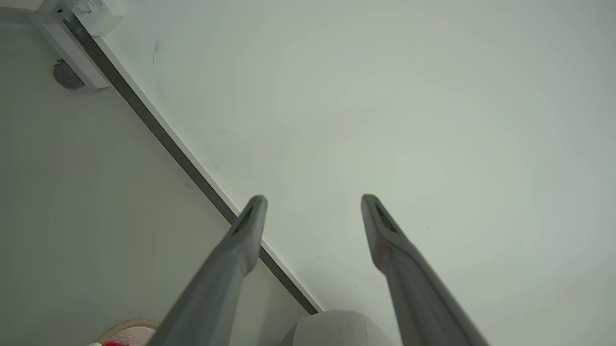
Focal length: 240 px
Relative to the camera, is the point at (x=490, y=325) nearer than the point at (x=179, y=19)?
No.
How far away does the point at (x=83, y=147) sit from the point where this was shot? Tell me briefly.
50.7 cm.
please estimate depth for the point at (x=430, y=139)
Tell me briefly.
Depth: 65.9 cm.
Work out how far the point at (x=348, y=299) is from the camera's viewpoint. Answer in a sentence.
The point at (x=348, y=299) sits about 98.0 cm away.
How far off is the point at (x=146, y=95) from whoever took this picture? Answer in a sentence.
That's 64.7 cm.
